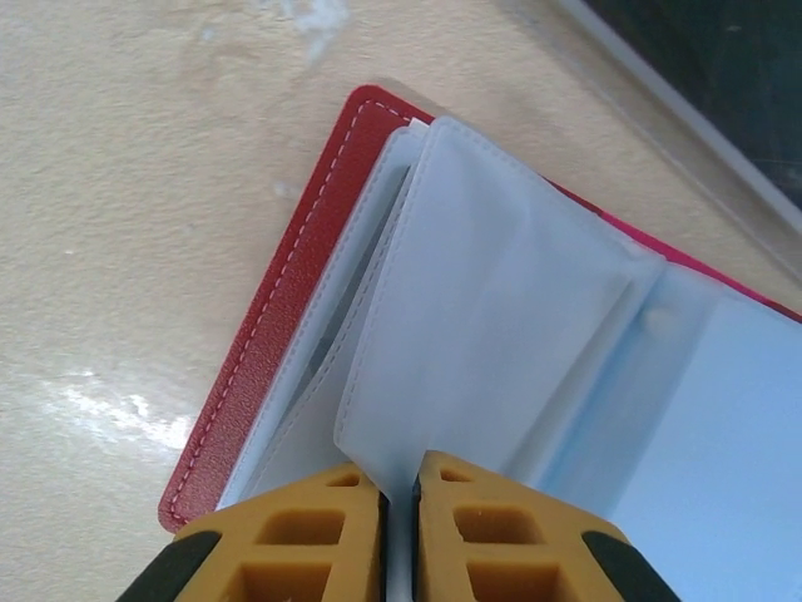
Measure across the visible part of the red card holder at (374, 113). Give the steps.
Physical size ≈ 10.8 cm
Edges: (160, 519), (396, 97)
Apparent size = sqrt((396 - 160)^2 + (519 - 97)^2) = 484 px
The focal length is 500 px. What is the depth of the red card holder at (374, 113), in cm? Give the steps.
Depth = focal length * physical size / apparent size = 500 * 10.8 / 484 = 11.2 cm
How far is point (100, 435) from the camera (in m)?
0.11
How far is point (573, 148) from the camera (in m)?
0.10
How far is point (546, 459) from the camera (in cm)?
10.4
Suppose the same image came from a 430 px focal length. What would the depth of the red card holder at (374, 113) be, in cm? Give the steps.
Depth = focal length * physical size / apparent size = 430 * 10.8 / 484 = 9.6 cm
